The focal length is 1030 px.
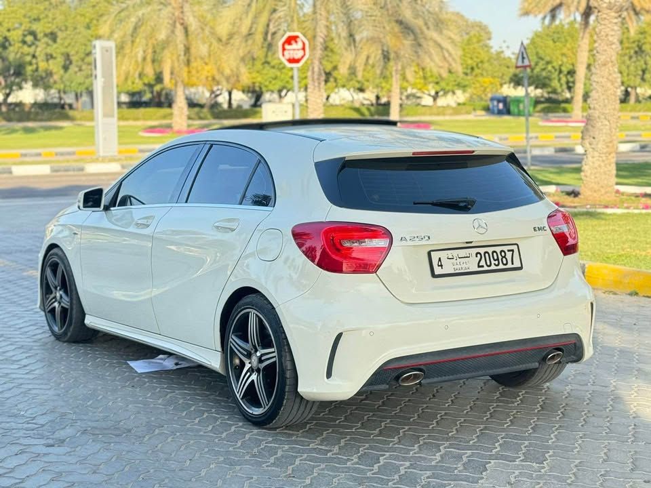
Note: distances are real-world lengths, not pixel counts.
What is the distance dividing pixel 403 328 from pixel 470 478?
77 centimetres

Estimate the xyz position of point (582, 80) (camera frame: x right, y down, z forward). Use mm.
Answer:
(13809, -8811, 55344)

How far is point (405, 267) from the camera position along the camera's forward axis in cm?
498

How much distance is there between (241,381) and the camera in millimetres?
5574

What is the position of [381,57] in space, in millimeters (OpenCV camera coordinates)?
(2425, -8099, 44594)

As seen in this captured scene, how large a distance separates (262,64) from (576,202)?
62391 millimetres

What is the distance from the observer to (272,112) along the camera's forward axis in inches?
1096

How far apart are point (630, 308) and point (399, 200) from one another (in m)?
4.43

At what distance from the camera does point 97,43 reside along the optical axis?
2961 centimetres

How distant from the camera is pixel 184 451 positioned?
16.6ft

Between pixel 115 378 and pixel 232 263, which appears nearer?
pixel 232 263

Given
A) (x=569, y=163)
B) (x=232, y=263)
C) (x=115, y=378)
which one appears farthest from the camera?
(x=569, y=163)

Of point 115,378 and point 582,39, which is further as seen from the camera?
point 582,39

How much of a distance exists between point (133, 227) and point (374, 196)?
2086mm

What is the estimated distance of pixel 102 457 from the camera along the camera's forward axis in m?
4.97

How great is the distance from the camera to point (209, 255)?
18.8ft

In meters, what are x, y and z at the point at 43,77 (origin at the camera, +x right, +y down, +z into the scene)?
(-20.51, -12.09, 74.69)

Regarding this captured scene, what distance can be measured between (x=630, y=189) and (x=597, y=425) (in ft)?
45.0

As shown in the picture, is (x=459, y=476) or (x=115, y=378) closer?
(x=459, y=476)

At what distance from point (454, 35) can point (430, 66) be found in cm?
525

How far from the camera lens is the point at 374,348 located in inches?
192

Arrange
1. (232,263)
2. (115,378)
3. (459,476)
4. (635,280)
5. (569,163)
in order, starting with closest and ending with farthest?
(459,476)
(232,263)
(115,378)
(635,280)
(569,163)

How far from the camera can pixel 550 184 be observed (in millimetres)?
20344
